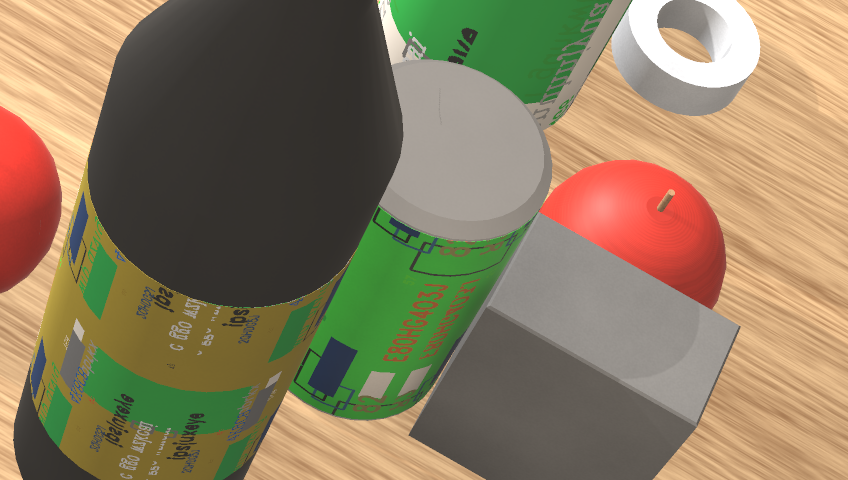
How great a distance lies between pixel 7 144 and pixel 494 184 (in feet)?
0.510

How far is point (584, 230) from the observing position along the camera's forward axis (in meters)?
0.708

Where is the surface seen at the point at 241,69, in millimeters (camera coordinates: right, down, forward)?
(-43, -40, 487)

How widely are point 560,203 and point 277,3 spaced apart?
0.856 feet

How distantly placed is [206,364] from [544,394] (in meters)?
0.138

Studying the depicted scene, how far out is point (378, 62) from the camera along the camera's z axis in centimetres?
50.3

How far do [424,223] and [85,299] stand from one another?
0.103 metres

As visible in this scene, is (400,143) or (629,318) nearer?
(400,143)

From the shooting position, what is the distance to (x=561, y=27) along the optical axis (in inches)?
28.69

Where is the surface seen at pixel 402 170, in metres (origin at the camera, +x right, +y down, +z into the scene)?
(-0.006, -0.020, 0.614)

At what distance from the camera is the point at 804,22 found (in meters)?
0.873

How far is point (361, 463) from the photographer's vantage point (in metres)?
0.698

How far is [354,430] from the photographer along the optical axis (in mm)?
704

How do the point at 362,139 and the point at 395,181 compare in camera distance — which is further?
the point at 395,181

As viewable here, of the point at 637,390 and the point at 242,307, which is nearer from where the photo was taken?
the point at 242,307

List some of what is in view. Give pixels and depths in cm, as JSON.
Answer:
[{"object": "can", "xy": [428, 242], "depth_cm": 61.3}]

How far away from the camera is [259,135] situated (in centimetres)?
49.4

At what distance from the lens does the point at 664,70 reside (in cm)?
80.9
